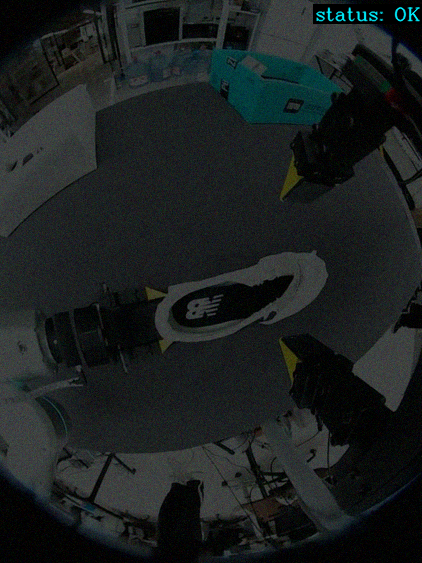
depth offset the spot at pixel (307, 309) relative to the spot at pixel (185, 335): 107 mm
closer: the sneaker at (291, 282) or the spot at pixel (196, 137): the sneaker at (291, 282)
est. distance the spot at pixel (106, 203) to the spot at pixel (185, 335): 299 mm
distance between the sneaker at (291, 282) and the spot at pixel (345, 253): 233 mm
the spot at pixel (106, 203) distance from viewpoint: 313 mm
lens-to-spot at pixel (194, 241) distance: 323 mm
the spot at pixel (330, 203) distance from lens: 368 mm
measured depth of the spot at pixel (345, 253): 355 mm
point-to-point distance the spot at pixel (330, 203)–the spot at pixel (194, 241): 337 mm
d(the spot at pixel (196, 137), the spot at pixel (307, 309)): 449 mm
